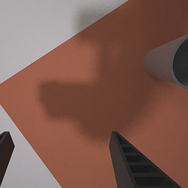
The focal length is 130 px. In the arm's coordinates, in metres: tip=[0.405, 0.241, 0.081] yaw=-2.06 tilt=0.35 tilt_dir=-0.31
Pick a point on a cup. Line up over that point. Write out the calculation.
Cup: pixel (182, 61)
Spot straight below the gripper: (74, 94)
Offset right in the image ≈ 0.172 m
Offset up in the image ≈ 0.063 m
Image right, in the arm's axes = (cos(yaw), sin(yaw)) = (cos(-2.06), sin(-2.06)) = (-0.470, -0.883)
Image up, in the arm's axes = (-sin(yaw), cos(yaw)) = (0.883, -0.470)
Move = offset right × image right + offset up × image up = 0.172 × (-0.470, -0.883) + 0.063 × (0.883, -0.470) = (-0.025, -0.181) m
Goal = tip + move = (0.405, 0.241) + (-0.025, -0.181) = (0.380, 0.060) m
Length of the move = √((-0.025)² + (-0.181)²) = 0.183 m
Lined up to begin with (within 0.02 m)? 0.183 ≥ 0.02, so no
